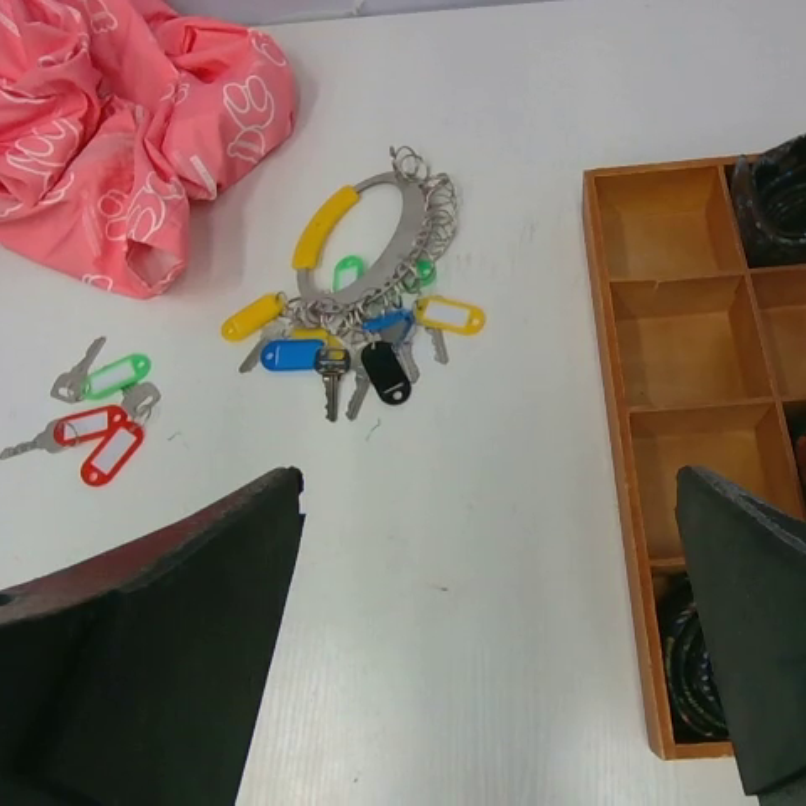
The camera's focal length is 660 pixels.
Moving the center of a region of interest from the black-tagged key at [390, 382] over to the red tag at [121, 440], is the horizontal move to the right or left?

Left

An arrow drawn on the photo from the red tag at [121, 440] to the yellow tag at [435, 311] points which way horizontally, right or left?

Right

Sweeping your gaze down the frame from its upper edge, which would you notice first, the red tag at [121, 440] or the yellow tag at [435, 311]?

The yellow tag

